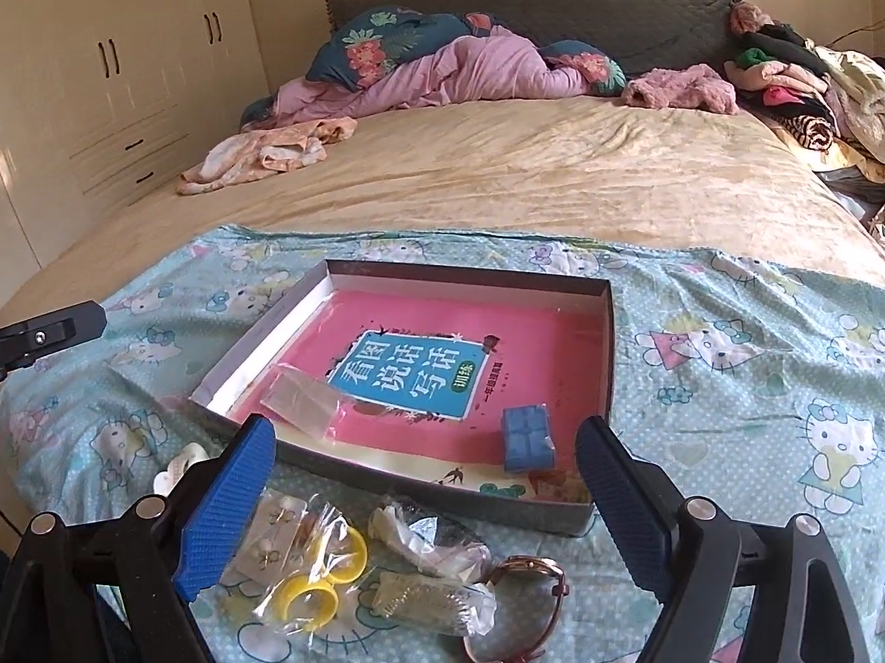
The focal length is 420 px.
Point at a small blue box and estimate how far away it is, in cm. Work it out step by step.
Location: (526, 429)
Edges: (504, 441), (550, 436)
Span in pixels = sqrt((550 - 504)^2 + (441 - 436)^2) = 46 px
Real span ≈ 2.9 cm
Distance from the camera = focal length * real span / span in pixels = 420 * 2.9 / 46 = 26.5 cm
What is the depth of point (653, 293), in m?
0.386
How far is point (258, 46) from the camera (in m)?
2.423
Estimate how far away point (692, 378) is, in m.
0.289
